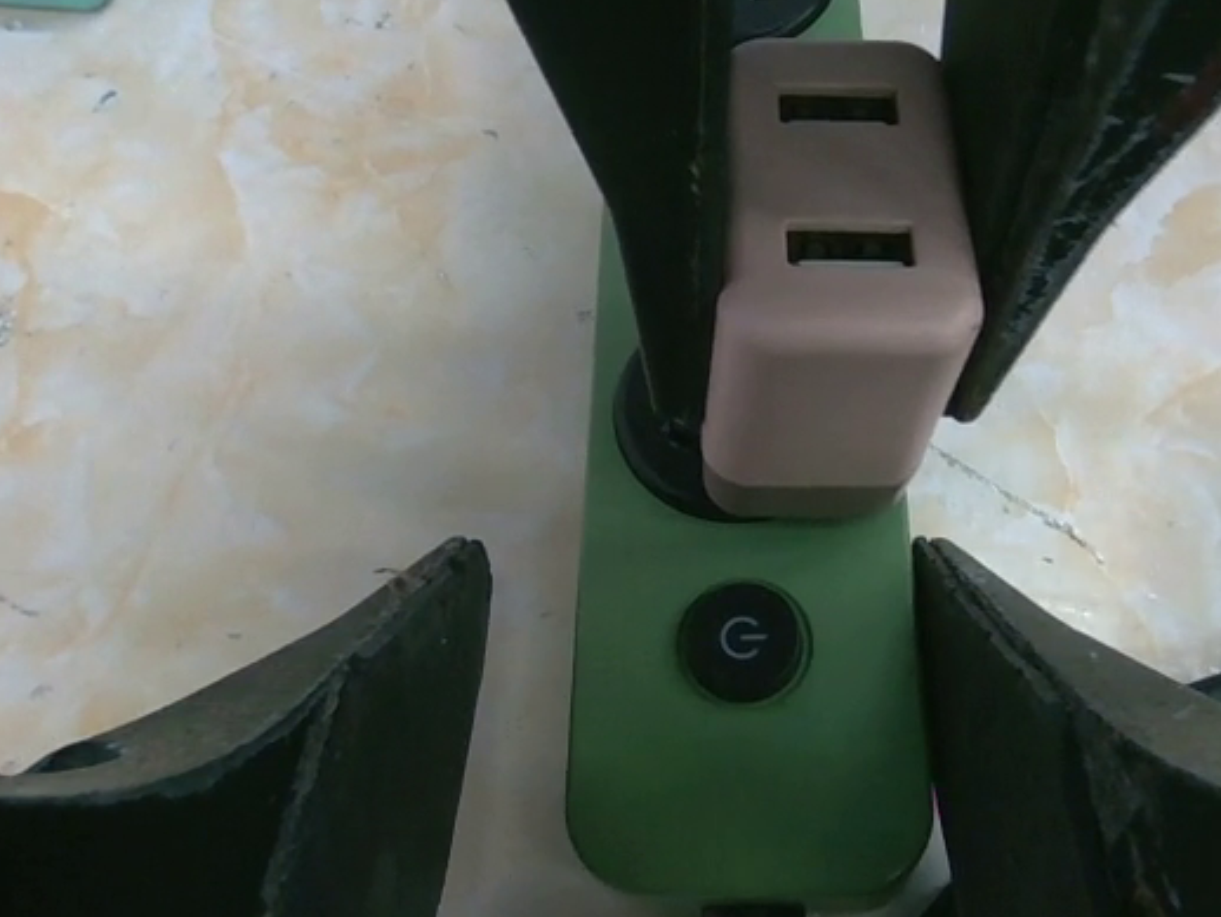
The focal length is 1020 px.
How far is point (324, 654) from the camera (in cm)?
10.0
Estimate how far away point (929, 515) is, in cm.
17.4
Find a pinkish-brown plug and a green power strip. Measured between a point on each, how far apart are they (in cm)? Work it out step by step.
Pinkish-brown plug: at (840, 317), depth ≈ 9.5 cm
Green power strip: at (753, 776), depth ≈ 11.8 cm
Offset in the image plane ≈ 5.1 cm
Depth offset = 11.8 - 9.5 = 2.3 cm
Total distance = sqrt(offset in the image plane^2 + depth offset^2) = sqrt(5.1^2 + 2.3^2) = 5.6 cm
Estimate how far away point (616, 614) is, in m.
0.126
